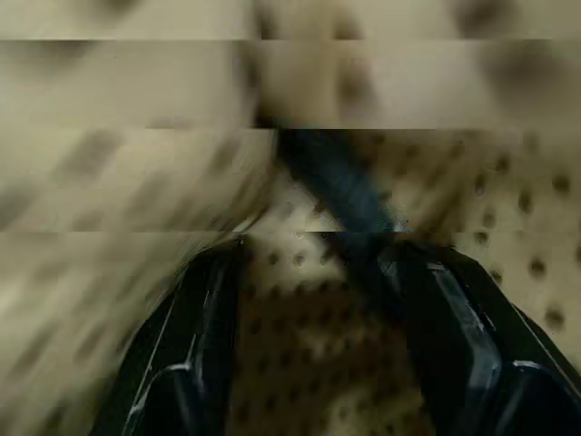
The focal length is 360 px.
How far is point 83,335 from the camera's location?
0.222ft

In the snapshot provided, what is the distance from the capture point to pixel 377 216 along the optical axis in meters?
0.10

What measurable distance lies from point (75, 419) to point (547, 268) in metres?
0.11

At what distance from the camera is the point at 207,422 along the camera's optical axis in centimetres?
6.3

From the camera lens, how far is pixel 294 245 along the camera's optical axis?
0.348 ft

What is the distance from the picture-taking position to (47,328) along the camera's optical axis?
0.207 feet

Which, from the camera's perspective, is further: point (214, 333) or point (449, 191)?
point (449, 191)

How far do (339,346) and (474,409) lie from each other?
0.05 meters

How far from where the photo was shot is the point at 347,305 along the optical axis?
109 millimetres

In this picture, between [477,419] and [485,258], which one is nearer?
[477,419]

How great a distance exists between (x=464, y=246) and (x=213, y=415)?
8.2 cm

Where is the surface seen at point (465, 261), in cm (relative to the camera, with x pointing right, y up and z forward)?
(3.7, -0.9, 7.2)

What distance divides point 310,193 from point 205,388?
6.1cm

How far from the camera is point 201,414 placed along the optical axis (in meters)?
0.06

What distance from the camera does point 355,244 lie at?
10.3 centimetres

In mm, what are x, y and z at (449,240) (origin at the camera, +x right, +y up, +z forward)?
(49, -7, 106)

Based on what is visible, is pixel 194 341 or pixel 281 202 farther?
pixel 281 202

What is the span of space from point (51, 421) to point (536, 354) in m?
0.09

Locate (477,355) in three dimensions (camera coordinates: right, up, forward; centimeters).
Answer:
(3.4, -2.4, 6.2)

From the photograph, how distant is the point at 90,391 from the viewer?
7.0cm

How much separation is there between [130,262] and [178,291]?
0.46 inches
